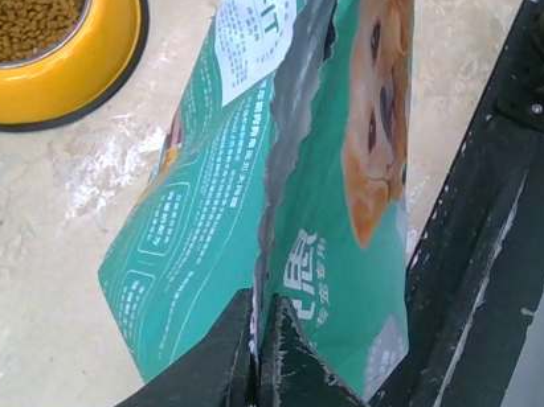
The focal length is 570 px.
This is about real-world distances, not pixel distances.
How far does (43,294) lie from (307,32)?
386mm

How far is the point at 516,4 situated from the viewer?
0.553 metres

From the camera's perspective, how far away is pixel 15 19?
0.497 meters

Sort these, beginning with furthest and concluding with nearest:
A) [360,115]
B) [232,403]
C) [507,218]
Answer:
[507,218] → [360,115] → [232,403]

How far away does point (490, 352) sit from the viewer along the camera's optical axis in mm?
457

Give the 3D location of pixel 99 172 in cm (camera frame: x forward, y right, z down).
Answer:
(48.5, -14.4, -2.6)

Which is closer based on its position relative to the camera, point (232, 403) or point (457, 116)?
point (232, 403)

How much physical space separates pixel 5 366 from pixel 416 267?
0.336m

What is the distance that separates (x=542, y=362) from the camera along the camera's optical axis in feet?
1.498

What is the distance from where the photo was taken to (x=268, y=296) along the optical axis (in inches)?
5.54

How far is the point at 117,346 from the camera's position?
1.475 feet

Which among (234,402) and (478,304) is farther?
(478,304)

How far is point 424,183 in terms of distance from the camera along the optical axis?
0.499m

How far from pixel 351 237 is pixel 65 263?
12.92 inches

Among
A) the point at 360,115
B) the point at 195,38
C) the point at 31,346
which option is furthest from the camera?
the point at 195,38

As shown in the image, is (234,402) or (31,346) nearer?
(234,402)

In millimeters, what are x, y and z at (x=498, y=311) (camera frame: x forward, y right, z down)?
(466, 190, 90)

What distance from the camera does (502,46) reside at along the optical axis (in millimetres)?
539

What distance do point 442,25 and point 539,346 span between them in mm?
307

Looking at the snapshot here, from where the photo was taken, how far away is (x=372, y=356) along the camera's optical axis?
218 mm

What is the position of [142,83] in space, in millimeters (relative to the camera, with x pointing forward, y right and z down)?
(507, -114, -105)

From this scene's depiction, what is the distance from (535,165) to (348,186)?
14.58 inches
